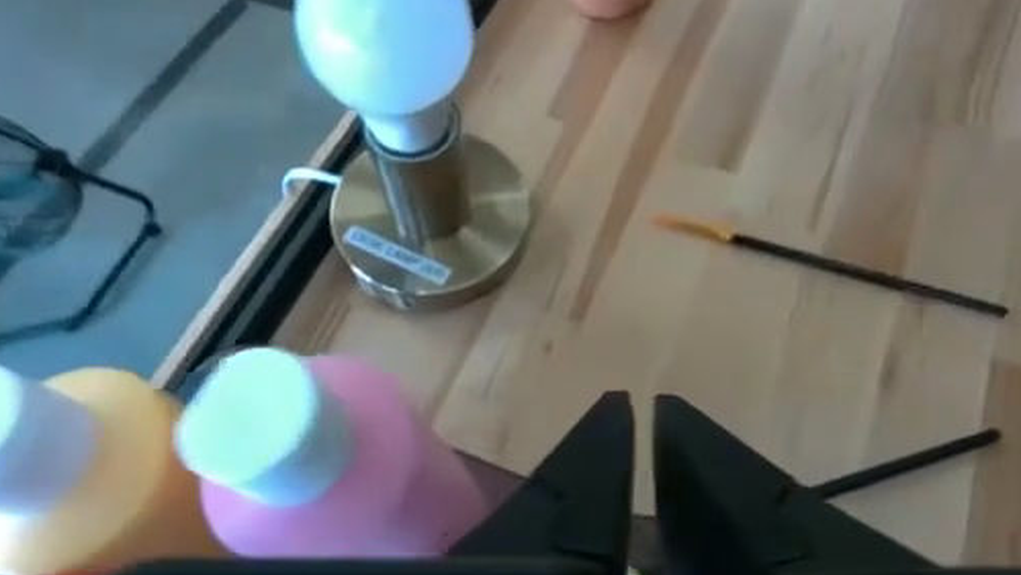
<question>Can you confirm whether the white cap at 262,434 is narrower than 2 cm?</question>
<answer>No</answer>
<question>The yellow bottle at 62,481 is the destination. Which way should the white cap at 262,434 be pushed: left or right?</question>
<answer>Left</answer>
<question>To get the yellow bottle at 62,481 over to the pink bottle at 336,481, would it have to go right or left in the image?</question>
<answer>Right</answer>
